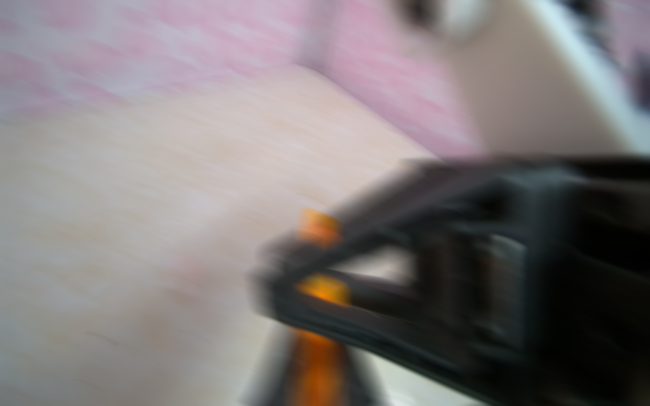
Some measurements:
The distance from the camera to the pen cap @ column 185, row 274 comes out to 26.7 centimetres.
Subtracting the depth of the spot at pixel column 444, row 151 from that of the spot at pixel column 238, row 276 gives -33.0 centimetres.
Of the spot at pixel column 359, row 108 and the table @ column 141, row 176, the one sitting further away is the spot at pixel column 359, row 108.
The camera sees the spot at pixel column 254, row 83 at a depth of 57.6 centimetres.
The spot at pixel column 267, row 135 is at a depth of 46.2 centimetres.
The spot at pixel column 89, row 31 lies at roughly 37.0 centimetres from the camera.
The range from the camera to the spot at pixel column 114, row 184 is 31.6 centimetres.
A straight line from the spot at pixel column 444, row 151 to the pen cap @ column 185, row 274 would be 64.1 centimetres long.
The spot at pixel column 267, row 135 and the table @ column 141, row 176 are 22.3 centimetres apart.
